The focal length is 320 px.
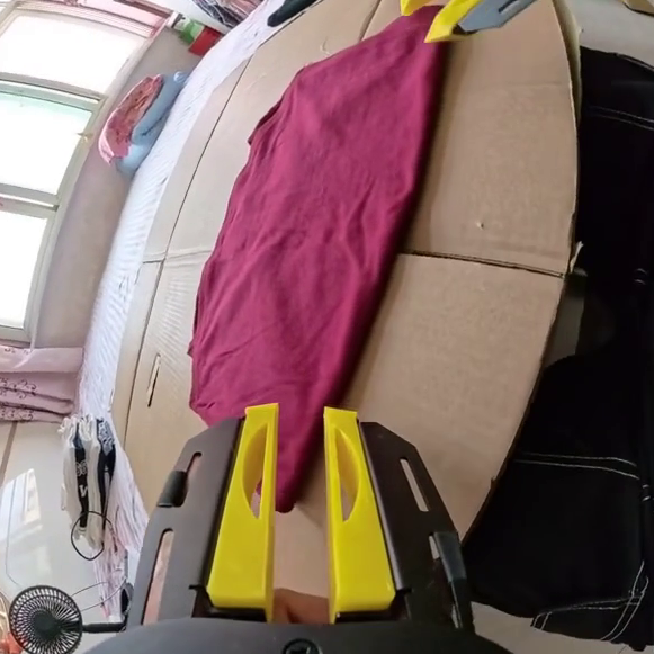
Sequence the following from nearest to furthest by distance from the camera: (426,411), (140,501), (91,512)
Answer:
(426,411)
(140,501)
(91,512)

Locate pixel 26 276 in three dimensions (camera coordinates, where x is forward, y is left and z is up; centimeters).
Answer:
(244.2, 308.6, 77.9)

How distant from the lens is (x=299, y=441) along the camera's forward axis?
0.30 metres

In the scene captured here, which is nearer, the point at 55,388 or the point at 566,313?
the point at 566,313

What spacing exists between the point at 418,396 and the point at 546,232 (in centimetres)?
17.5

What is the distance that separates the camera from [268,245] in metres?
0.45

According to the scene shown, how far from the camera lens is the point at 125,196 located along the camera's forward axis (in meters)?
2.77

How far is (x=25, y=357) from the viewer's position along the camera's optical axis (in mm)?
2155

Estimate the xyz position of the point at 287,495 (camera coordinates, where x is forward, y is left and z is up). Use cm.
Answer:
(29.4, 3.9, -17.3)

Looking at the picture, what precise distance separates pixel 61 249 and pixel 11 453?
1986 mm

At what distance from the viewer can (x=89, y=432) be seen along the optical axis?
1.15 meters

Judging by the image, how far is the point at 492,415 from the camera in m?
0.22

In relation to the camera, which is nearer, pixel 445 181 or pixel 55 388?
pixel 445 181

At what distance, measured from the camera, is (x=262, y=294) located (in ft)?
1.40

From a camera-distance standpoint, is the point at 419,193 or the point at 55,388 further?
the point at 55,388

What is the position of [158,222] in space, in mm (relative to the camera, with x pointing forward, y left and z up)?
(1171, 660, 458)

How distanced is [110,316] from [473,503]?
2.15 meters

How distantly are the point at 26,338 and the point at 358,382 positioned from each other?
147.60 inches

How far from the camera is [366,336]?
0.32 m

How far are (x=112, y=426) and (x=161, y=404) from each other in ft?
2.97

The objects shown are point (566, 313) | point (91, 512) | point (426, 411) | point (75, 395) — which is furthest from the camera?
point (75, 395)

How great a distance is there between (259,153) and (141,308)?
2.549 ft

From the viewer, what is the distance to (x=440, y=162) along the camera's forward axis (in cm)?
31.0
